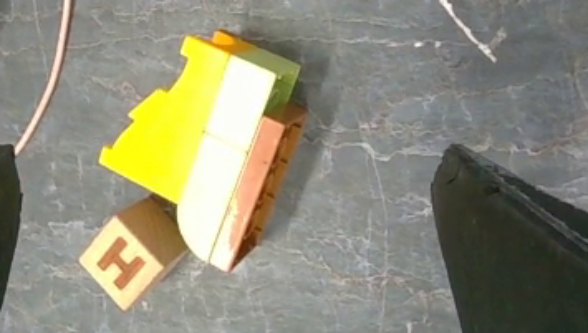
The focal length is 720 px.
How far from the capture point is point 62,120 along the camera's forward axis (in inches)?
12.75

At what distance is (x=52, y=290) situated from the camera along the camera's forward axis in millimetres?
347

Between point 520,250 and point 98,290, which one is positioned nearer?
point 520,250

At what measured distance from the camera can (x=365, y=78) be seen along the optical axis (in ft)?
0.915

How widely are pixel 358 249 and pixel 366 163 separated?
0.036 meters

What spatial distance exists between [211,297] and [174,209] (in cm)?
4.2

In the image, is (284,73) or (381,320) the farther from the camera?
(381,320)

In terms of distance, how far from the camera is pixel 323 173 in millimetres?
293

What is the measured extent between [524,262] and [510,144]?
0.169 metres

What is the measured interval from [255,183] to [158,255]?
0.056m

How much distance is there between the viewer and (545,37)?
257mm

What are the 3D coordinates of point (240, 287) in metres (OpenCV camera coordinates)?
(-0.023, 0.051, 0.315)

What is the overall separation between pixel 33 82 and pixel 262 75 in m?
0.129

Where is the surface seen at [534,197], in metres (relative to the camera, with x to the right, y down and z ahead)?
(0.037, 0.005, 0.116)

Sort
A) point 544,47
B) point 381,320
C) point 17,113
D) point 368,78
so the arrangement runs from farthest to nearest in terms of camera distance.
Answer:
point 17,113
point 381,320
point 368,78
point 544,47

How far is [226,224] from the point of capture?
275 millimetres

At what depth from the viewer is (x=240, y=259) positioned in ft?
1.025

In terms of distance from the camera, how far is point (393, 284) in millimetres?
295

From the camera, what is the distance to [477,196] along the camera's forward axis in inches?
5.02

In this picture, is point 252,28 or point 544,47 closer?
point 544,47

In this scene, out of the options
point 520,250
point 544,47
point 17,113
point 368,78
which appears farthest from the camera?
point 17,113

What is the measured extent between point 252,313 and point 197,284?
0.027 meters

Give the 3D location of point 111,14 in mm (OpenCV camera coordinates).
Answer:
(-80, -67, 304)
